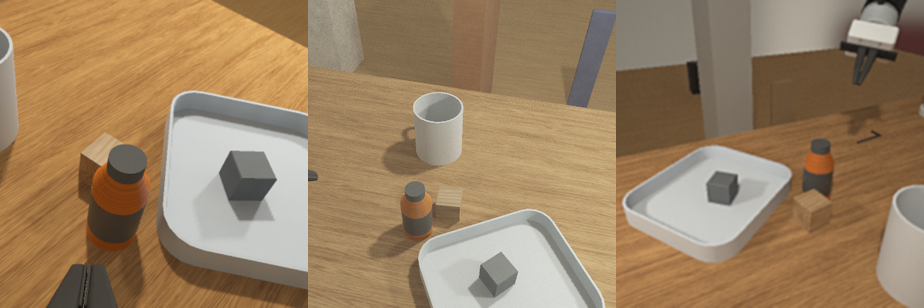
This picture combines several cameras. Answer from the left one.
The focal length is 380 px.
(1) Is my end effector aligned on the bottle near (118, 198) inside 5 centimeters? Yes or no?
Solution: Yes
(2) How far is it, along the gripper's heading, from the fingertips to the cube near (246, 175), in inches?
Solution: 8.6
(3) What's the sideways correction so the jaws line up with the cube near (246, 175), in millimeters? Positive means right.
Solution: 142
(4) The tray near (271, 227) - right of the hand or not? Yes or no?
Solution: Yes
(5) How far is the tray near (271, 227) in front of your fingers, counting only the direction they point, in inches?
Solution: 8.4
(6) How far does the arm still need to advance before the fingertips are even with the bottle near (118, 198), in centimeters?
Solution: 13.3
